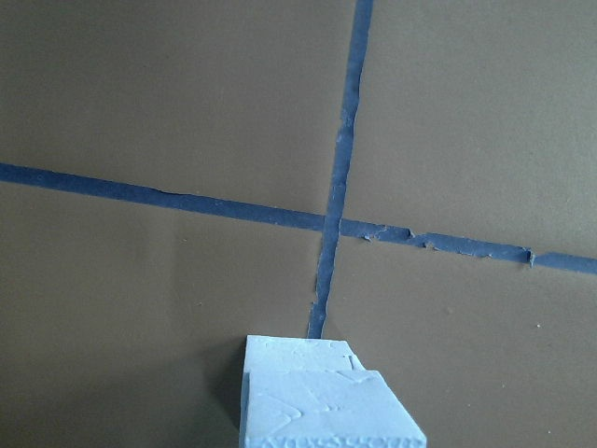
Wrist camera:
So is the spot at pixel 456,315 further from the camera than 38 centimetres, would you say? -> no
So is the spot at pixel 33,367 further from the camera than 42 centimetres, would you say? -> no
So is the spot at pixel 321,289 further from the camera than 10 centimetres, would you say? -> yes
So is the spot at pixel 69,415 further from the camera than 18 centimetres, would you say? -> yes
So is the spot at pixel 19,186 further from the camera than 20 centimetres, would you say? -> yes
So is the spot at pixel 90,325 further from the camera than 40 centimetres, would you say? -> no
